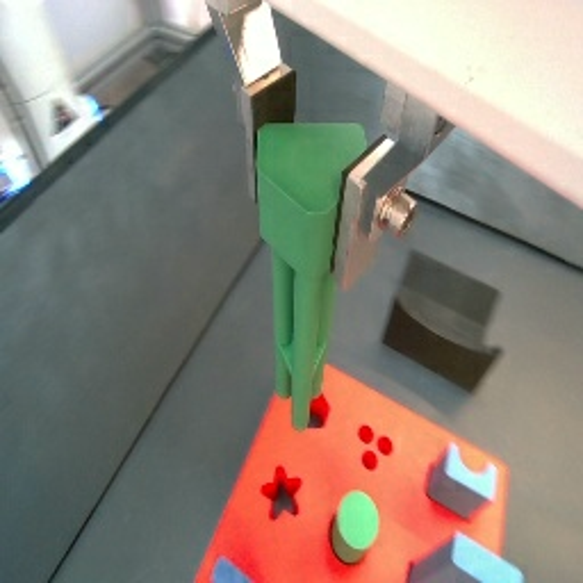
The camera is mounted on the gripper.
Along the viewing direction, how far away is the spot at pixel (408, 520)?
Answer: approximately 32.3 cm
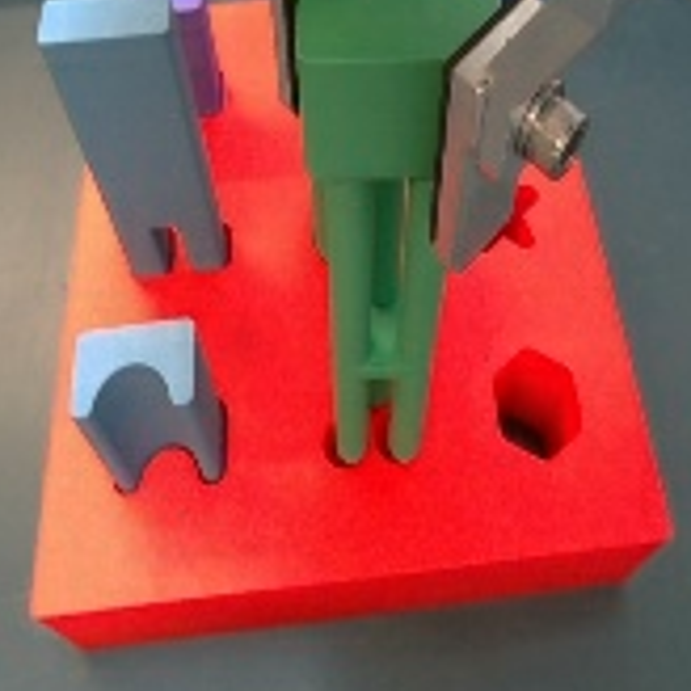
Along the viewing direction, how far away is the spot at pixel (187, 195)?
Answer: approximately 24.7 cm
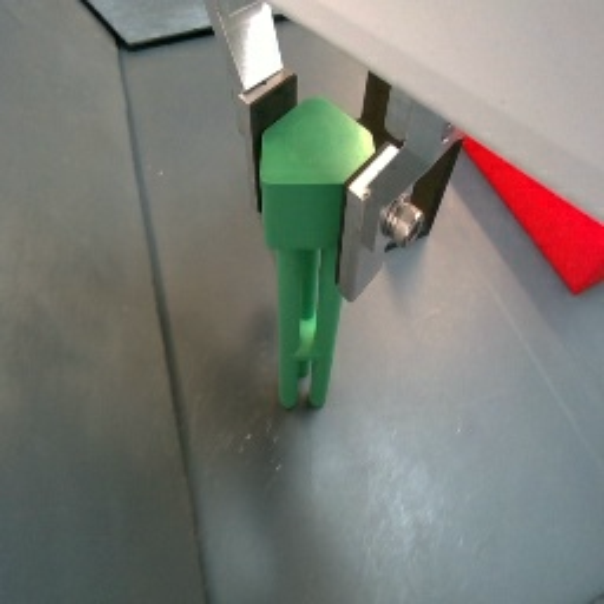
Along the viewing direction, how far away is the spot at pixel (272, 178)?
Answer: approximately 12.7 cm
